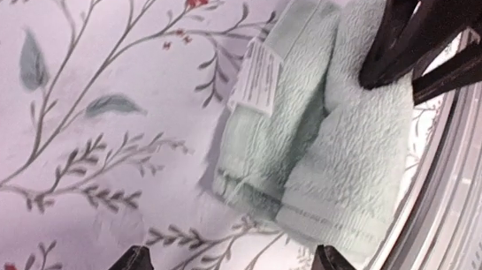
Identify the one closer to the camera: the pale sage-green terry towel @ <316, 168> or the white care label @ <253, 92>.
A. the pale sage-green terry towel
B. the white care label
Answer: A. the pale sage-green terry towel
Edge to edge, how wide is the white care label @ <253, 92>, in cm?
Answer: 1.9 cm
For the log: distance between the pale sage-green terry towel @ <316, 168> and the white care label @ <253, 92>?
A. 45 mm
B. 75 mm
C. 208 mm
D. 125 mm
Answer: A. 45 mm
